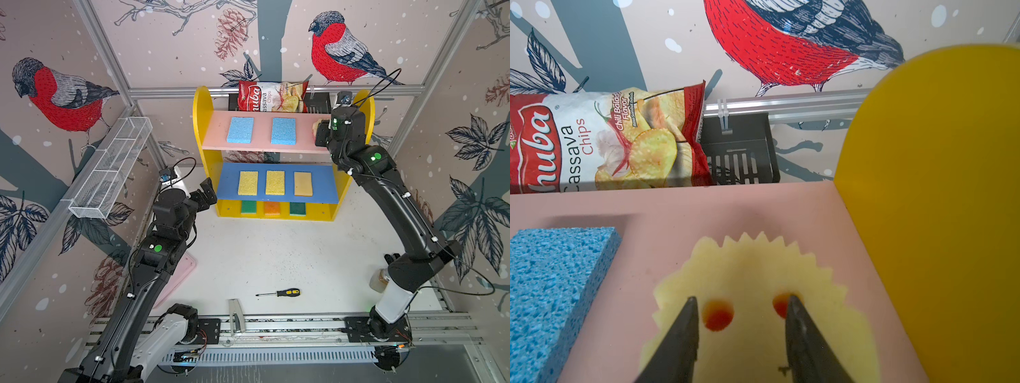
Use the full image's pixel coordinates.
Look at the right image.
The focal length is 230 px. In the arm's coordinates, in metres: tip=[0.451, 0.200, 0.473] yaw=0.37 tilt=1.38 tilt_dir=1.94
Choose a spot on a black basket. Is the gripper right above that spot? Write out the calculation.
Black basket: pixel (743, 150)
Where the gripper would land: (742, 356)
Error right in the image ≈ 0.003 m
Error up in the image ≈ 0.271 m
Image right, in the arm's axes = (cos(yaw), sin(yaw)) = (cos(0.37), sin(0.37)) = (0.932, 0.362)
Image up, in the arm's axes = (-sin(yaw), cos(yaw)) = (-0.362, 0.932)
Move = error right · image right + error up · image up = 0.003 · (0.932, 0.362) + 0.271 · (-0.362, 0.932) = (-0.095, 0.254) m
Goal = tip + move = (0.451, 0.200) + (-0.095, 0.254) = (0.356, 0.454) m
Distance to move = √((-0.095)² + 0.254²) = 0.271 m
Lined up (within 0.02 m)? 0.271 ≥ 0.02, so no
